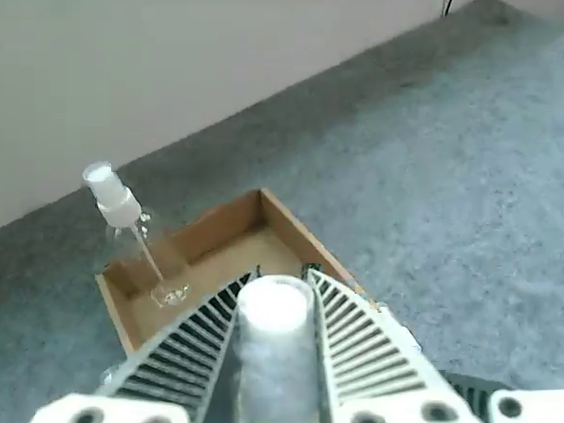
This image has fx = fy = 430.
Question: Which one's further back, the point at x=437, y=215 or the point at x=418, y=107? Answer in a sentence.
Answer: Of the point at x=437, y=215 and the point at x=418, y=107, the one farther from the camera is the point at x=418, y=107.

Question: From this vantage point, how far off is the point at x=114, y=149, in centimeters? Answer in a sentence.
Answer: In this image, the depth of the point at x=114, y=149 is roughly 45.5 cm.

Question: Between the point at x=418, y=107 and the point at x=425, y=174, how far is it, in centimeters? Answer in a sentence.
Answer: Taking depth into account, the point at x=425, y=174 and the point at x=418, y=107 are 10.9 cm apart.

Question: I'd like the distance from the camera to the point at x=18, y=176. Answer in centimeters. Answer in a sentence.
Answer: The z-distance from the camera to the point at x=18, y=176 is 41.3 cm.

